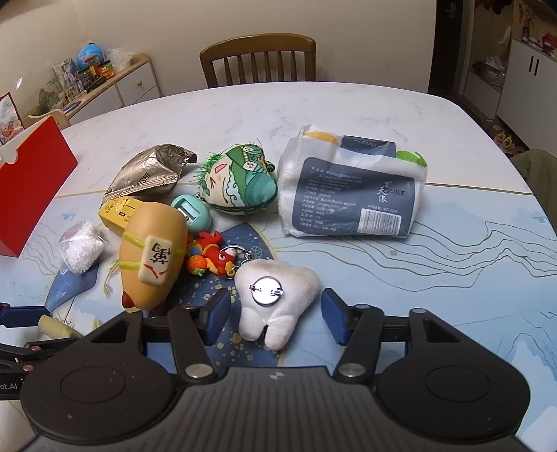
How wide should I open the fingers to get around the white tooth-shaped plush? (in cm)
=> About 3.8 centimeters.
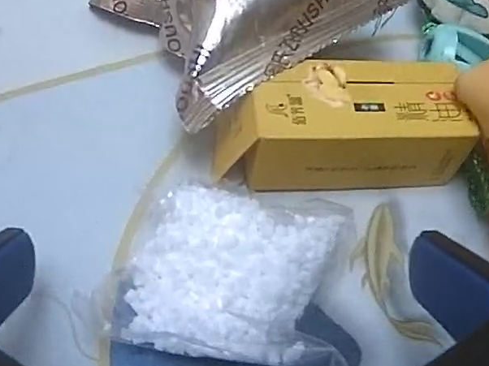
How wide should I open the fingers to get around the box at pixel column 326, row 124? (in cm)
=> About 4.0 centimeters.
